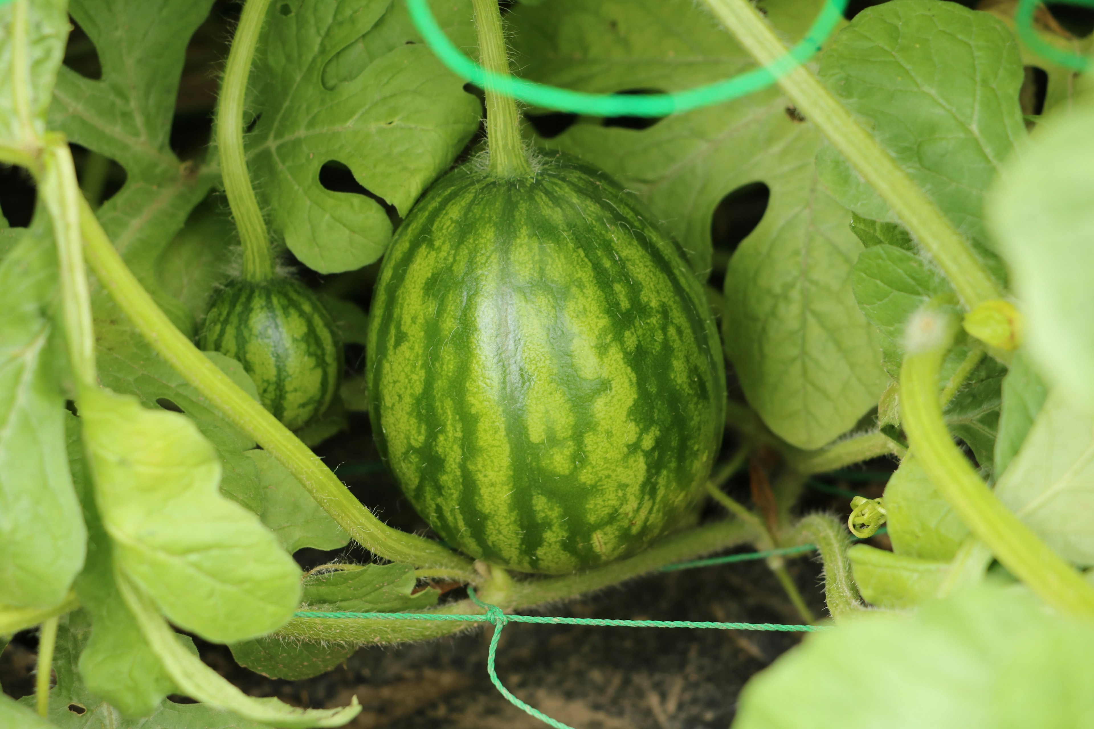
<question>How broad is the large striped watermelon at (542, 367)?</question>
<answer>I'd estimate 3.6 inches.</answer>
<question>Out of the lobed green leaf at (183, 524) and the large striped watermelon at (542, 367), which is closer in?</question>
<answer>It looks like the lobed green leaf is nearer.</answer>
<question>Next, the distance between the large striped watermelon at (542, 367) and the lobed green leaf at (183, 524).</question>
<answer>I'd say 4.2 inches.</answer>
